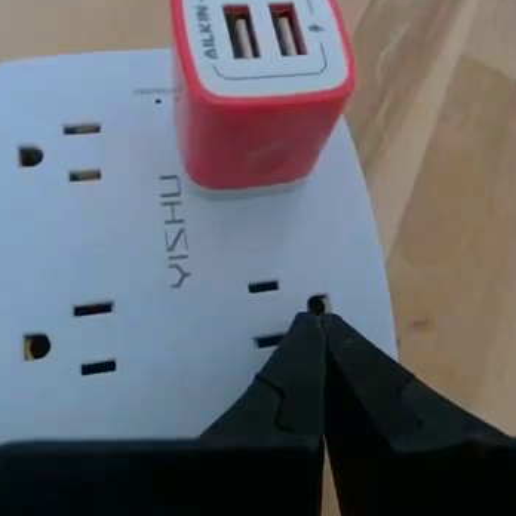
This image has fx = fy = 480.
Would a person carrying the white power strip near (51, 266) over to the red USB charger near (258, 80) have to move it toward the right or the left side of the photo?
A: left
B: right
-> B: right
Which direction on screen, down or up, brings the red USB charger near (258, 80) to the white power strip near (51, 266)?
A: up
B: down
-> B: down
